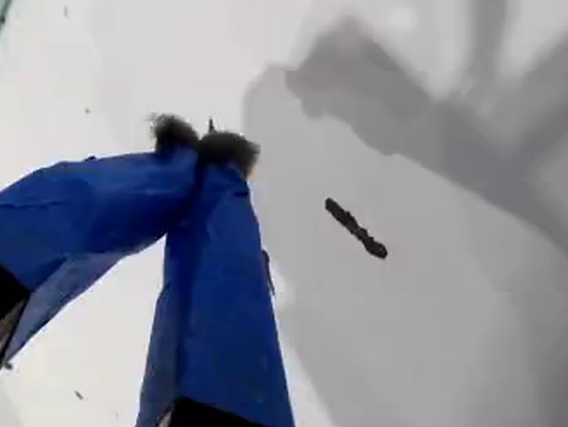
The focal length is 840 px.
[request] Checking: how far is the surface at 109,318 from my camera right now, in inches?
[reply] About 9.3in.
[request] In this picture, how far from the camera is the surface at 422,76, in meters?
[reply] It's roughly 0.154m from the lens.
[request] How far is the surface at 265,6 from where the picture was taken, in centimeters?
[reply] It's 17.5cm away.
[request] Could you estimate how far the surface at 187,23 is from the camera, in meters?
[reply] The camera is 0.190m from the surface at 187,23.
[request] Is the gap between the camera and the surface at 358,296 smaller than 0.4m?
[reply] yes
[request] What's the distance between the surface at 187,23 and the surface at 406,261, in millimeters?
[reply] It comes to 73mm.
